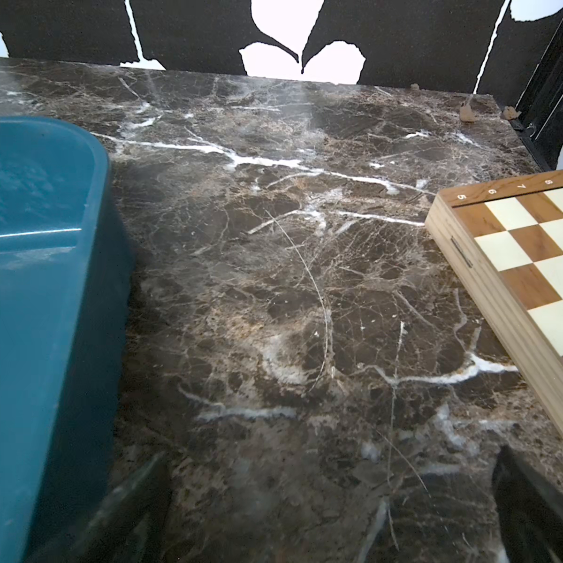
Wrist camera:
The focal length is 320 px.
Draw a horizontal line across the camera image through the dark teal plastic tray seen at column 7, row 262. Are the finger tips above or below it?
The finger tips appear below the dark teal plastic tray seen at column 7, row 262 in the camera image.
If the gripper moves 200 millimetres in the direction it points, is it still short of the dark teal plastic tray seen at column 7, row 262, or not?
no
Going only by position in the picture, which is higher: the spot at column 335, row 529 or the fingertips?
The fingertips are higher in the picture.
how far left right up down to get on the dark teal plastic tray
Move the gripper 186 millimetres left and 19 millimetres up.
